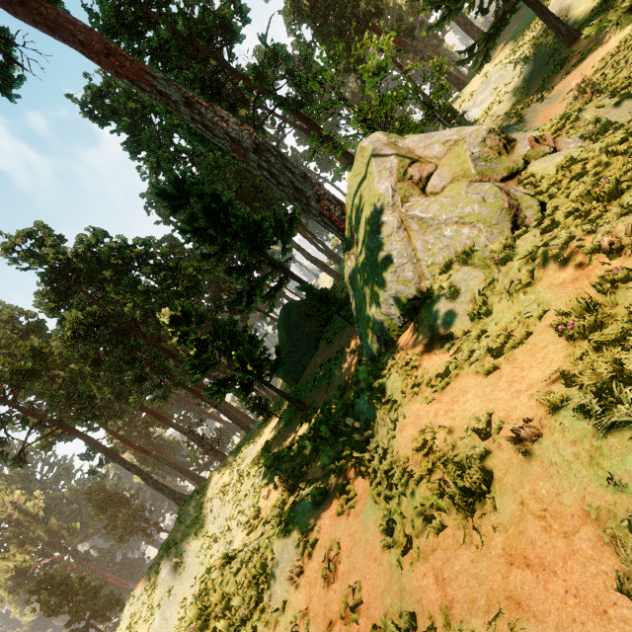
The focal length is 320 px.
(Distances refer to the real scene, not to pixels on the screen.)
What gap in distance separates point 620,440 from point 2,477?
107m

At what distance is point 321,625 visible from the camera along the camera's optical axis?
5984mm

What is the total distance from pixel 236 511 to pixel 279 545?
1399cm

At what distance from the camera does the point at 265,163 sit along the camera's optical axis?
47.7 feet

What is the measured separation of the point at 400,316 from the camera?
9.18 meters

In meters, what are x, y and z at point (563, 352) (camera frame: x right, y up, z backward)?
(3.35, -0.49, -4.28)

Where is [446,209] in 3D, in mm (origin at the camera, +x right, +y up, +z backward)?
(3259, 2644, -7871)

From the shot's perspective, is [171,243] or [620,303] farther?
[171,243]

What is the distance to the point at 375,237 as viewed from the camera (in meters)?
9.89

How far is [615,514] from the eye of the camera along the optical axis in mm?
2684

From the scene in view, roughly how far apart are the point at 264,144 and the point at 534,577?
1600cm

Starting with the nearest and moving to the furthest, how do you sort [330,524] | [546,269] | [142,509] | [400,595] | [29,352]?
[400,595]
[546,269]
[330,524]
[29,352]
[142,509]

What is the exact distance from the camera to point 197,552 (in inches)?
927

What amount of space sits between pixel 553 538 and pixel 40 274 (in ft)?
128

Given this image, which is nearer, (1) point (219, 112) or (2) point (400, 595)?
(2) point (400, 595)

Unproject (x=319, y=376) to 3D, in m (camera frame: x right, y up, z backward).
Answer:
(0.19, -3.31, -17.20)

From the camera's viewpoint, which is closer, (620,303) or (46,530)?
(620,303)

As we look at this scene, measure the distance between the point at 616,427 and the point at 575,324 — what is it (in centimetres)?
156

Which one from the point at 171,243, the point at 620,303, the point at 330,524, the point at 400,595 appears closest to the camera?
the point at 620,303

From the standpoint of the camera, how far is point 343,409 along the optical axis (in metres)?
11.9

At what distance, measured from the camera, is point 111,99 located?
3878cm

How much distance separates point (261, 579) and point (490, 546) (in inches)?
262

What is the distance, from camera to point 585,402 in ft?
10.6
